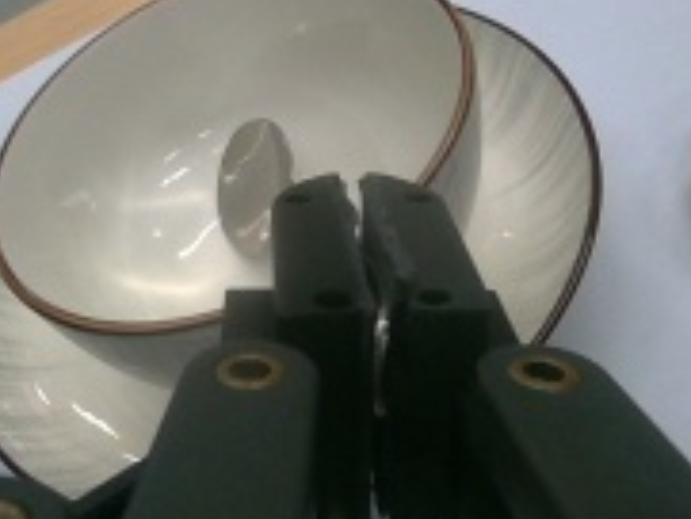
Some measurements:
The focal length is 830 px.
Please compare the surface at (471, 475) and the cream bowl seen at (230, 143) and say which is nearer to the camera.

the surface at (471, 475)

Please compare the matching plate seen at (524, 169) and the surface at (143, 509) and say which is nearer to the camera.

the surface at (143, 509)

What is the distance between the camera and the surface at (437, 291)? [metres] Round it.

0.09 m

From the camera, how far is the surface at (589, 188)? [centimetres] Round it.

20 cm

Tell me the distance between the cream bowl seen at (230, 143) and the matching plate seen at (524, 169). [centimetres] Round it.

8 cm

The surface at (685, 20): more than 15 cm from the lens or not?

yep

